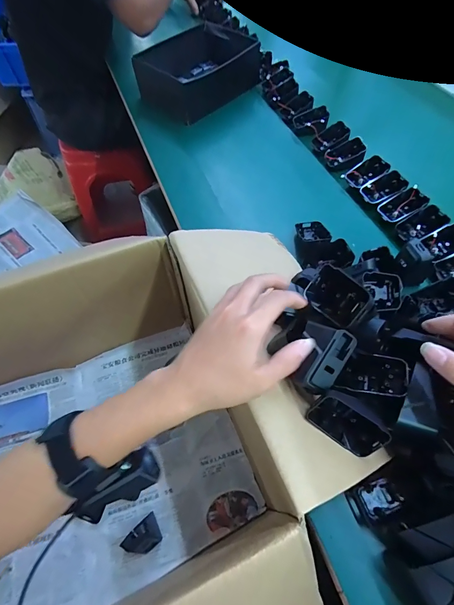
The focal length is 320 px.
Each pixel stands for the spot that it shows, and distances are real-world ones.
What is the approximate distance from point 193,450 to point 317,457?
11.30 inches

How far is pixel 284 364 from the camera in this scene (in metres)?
0.28

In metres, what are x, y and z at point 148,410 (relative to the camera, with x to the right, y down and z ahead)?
(-0.063, 0.086, 0.258)

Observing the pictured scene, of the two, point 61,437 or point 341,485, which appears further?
point 341,485

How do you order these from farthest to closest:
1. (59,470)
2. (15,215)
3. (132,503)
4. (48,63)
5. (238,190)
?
(15,215) > (48,63) > (238,190) > (132,503) > (59,470)

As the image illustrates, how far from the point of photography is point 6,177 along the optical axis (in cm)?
131.4

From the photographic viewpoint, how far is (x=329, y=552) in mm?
320

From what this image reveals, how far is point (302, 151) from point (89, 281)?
0.48 meters

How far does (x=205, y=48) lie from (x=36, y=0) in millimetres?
397

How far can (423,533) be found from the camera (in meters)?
0.28

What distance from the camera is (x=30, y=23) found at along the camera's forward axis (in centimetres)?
77.9

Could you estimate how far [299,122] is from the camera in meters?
0.68

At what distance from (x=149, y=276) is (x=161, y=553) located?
0.40 m

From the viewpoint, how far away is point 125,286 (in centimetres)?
46.4

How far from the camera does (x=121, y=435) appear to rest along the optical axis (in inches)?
10.01

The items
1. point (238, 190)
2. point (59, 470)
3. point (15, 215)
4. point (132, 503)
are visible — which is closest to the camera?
point (59, 470)

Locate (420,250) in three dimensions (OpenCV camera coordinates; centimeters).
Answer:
(25.3, -6.8, 42.2)

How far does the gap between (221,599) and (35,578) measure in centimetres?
35.6

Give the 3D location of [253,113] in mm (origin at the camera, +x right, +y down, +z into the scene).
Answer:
(58, -421, 720)

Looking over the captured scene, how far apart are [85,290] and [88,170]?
0.84m

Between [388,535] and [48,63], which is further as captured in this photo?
[48,63]

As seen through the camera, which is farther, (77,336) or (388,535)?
(77,336)

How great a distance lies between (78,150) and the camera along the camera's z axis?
1.06 meters
